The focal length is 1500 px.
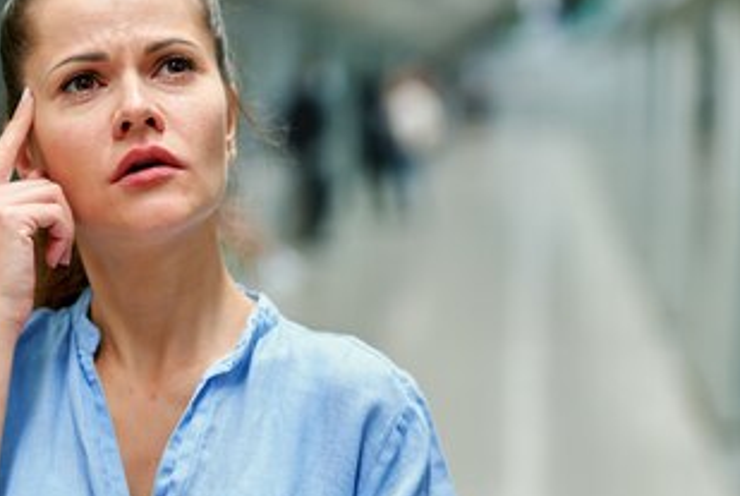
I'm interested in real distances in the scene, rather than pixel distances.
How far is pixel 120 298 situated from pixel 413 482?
0.33 metres

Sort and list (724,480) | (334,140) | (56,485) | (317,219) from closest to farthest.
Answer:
(56,485)
(724,480)
(317,219)
(334,140)

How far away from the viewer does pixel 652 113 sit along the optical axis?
1437cm

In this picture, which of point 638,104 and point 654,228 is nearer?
point 654,228

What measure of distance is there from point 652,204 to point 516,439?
21.7ft

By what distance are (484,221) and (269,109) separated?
18.0 m

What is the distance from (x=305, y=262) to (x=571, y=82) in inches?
1340

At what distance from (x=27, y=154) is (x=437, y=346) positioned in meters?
8.90

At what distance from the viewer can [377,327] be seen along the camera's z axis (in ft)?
35.0

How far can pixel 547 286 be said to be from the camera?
13752 millimetres

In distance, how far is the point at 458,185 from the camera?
87.6 feet

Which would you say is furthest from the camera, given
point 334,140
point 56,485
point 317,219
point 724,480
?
point 334,140

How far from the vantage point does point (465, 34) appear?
54934 mm

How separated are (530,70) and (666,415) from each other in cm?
5823

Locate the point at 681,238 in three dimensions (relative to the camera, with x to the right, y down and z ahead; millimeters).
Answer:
(2359, -69, 11488)

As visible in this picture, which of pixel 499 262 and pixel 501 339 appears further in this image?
pixel 499 262

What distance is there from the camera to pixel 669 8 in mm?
11882

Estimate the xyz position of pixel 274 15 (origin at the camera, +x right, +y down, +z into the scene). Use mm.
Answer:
(-887, -2142, 13979)

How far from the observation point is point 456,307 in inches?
469

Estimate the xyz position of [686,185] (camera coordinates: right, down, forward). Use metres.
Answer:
(2.36, -0.46, 11.35)

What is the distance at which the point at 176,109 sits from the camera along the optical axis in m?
1.37

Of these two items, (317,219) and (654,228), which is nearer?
(654,228)

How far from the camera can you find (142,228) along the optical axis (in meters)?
1.35
